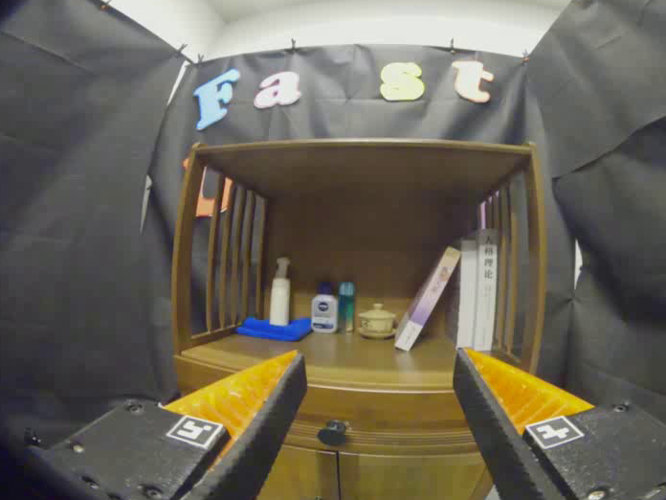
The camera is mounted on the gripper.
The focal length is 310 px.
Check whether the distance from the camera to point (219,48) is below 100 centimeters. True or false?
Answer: false
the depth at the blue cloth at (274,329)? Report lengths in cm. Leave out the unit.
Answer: 63.4
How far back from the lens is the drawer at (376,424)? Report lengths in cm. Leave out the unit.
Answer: 37.2
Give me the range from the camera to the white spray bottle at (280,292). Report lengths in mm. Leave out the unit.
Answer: 732
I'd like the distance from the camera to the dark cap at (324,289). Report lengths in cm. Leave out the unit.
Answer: 72.5
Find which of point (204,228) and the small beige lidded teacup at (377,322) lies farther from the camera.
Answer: point (204,228)
